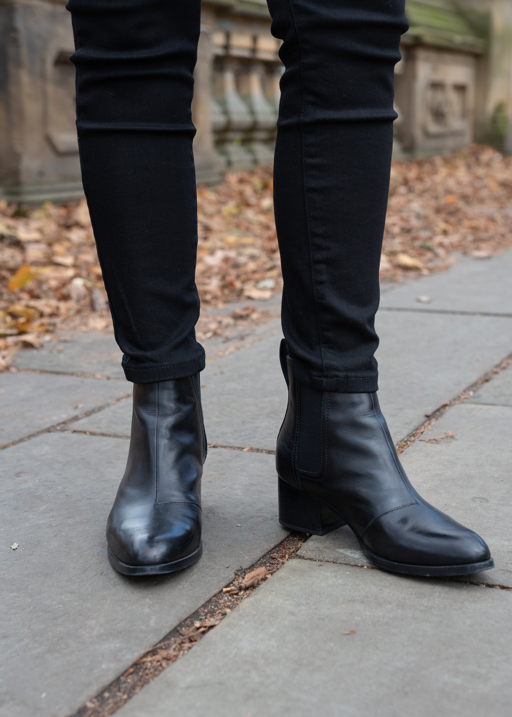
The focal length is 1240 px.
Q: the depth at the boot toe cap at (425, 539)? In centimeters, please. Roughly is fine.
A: 114 cm.
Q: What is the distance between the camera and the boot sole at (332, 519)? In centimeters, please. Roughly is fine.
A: 124 cm.
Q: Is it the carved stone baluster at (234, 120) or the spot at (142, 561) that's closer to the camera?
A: The spot at (142, 561).
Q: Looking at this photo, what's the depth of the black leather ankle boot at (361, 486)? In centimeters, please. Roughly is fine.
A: 119 cm.
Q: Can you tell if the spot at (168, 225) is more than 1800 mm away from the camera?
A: No.
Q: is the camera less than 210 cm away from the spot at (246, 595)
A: Yes.
